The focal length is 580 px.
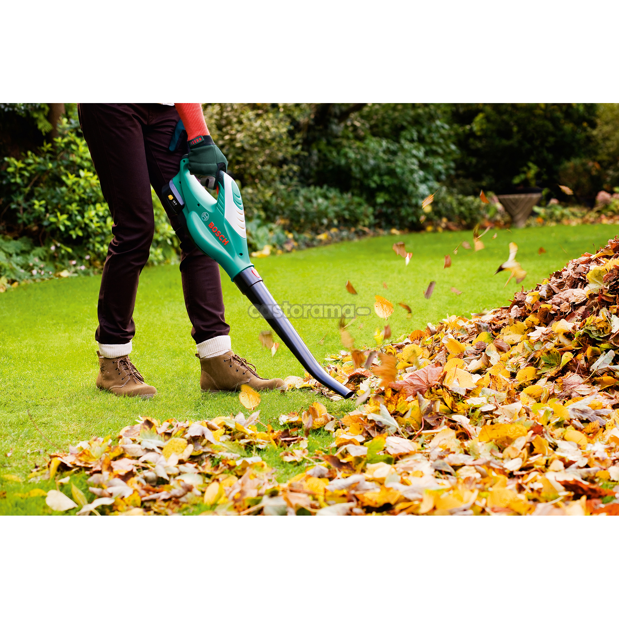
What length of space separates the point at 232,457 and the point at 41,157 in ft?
15.8

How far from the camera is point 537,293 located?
2.61m

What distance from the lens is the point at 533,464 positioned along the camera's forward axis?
1.60 meters

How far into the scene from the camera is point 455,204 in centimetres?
1002

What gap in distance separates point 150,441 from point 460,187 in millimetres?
10953

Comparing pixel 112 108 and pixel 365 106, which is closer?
pixel 112 108

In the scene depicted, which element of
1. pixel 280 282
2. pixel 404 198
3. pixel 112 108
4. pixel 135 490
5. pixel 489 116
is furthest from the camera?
pixel 489 116

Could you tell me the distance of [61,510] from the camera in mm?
1497

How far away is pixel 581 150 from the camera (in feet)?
42.2

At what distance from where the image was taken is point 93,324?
11.8 feet

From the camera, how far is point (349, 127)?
9.89 m

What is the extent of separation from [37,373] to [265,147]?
575cm

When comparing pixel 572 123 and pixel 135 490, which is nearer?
pixel 135 490

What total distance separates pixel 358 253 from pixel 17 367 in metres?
4.48

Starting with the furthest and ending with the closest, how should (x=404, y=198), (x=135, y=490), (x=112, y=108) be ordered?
(x=404, y=198)
(x=112, y=108)
(x=135, y=490)

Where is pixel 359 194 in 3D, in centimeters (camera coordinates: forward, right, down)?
(918, 79, -180)

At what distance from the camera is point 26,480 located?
166cm

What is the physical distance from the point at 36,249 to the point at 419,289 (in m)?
3.46

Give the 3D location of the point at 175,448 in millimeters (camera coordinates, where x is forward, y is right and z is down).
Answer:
(1717, -395, 408)

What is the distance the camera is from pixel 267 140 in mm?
7859

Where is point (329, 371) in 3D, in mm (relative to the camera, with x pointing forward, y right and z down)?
(2652, 91, 282)

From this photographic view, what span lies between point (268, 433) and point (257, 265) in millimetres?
3938

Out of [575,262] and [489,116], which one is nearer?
[575,262]
